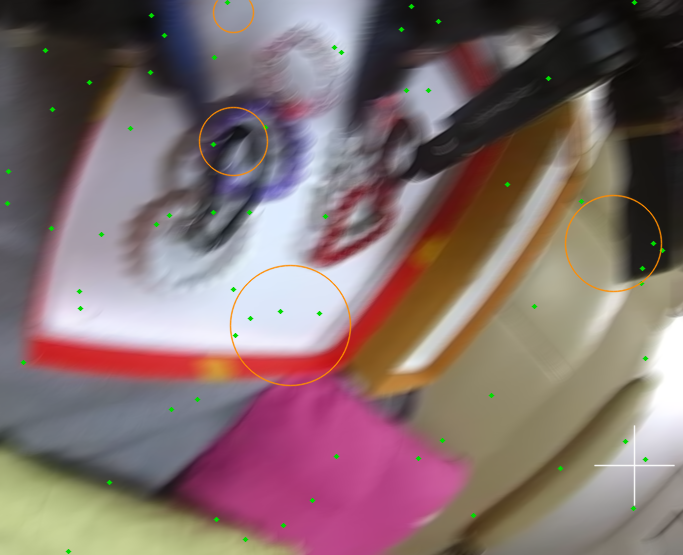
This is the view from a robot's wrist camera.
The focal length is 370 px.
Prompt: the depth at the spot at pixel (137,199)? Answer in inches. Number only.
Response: 5.7

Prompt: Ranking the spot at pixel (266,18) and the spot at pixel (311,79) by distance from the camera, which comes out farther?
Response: spot at pixel (311,79)

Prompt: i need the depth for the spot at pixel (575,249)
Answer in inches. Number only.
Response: 20.5

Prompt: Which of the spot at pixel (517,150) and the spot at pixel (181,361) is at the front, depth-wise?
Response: spot at pixel (181,361)

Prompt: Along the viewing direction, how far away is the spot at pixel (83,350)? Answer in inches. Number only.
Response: 6.3

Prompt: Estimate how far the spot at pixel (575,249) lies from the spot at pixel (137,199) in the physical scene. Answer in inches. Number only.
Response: 24.2

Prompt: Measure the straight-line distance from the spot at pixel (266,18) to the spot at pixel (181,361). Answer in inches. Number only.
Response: 7.9

